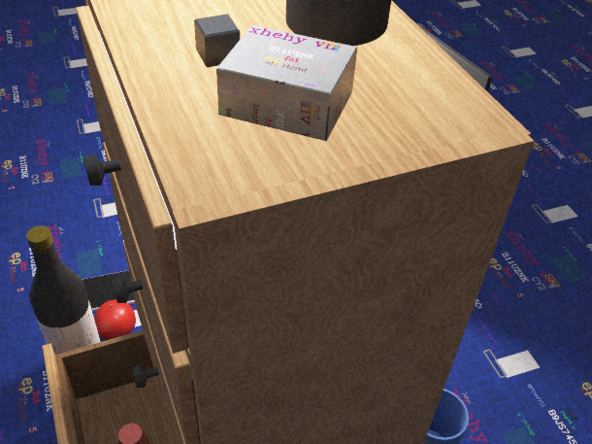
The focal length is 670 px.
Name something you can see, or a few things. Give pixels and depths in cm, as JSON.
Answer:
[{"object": "box", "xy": [286, 82], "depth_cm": 44.1}, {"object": "block", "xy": [215, 38], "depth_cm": 50.5}]

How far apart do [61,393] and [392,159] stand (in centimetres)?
63.6

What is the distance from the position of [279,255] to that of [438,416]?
25.00 inches

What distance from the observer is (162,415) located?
99.6 centimetres

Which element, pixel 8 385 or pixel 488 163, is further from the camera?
pixel 8 385

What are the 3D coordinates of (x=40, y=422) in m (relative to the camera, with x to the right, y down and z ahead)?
(-0.383, 0.299, 1.000)

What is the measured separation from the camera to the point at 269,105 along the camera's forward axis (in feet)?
1.497

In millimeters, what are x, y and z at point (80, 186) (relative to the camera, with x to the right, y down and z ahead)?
(-443, -74, 1373)

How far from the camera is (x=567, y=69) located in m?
1.762

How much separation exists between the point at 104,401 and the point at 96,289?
234 millimetres

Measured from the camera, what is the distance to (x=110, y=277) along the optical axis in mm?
1194

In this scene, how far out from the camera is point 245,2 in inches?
23.59

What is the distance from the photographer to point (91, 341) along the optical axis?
3.290 feet

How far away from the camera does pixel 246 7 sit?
1.945 feet

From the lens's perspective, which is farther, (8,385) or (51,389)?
(8,385)

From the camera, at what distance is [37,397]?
1.028 meters

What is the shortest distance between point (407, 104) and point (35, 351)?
0.832m

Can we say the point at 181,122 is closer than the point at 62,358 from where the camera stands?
Yes
